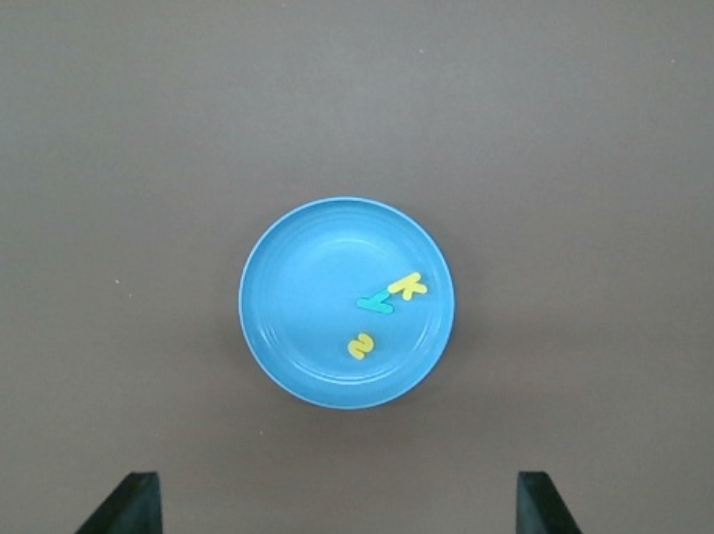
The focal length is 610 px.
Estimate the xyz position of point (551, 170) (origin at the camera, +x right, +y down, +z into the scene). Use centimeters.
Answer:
(18.1, -9.0, 55.4)

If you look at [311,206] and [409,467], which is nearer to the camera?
[311,206]

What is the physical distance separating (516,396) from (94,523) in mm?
508

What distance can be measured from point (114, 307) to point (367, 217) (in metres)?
0.260

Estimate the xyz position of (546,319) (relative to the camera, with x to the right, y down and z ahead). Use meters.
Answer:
(0.181, 0.051, 0.572)

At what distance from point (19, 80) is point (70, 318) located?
22.9 centimetres

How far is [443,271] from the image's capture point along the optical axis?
54.5cm

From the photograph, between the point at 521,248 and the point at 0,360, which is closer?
the point at 521,248

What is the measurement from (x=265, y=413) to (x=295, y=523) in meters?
0.118

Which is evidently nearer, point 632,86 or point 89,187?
point 632,86

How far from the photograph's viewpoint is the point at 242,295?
55.5 cm

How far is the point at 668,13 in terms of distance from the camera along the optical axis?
20.91 inches

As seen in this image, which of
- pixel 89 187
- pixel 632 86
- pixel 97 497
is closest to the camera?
pixel 632 86

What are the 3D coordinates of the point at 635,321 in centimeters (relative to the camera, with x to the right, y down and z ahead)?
(26.7, 5.2, 56.8)

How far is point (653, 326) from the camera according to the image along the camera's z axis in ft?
1.862

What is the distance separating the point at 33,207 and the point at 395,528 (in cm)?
47.1

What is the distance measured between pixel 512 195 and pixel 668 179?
0.480 ft

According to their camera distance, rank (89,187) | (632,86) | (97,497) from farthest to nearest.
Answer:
1. (97,497)
2. (89,187)
3. (632,86)

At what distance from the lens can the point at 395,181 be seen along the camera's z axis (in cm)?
56.3

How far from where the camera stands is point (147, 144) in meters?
0.569

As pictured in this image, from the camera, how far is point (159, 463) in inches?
23.95

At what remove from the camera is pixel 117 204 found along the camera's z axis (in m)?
0.578

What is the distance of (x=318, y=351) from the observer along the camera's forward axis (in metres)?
0.578
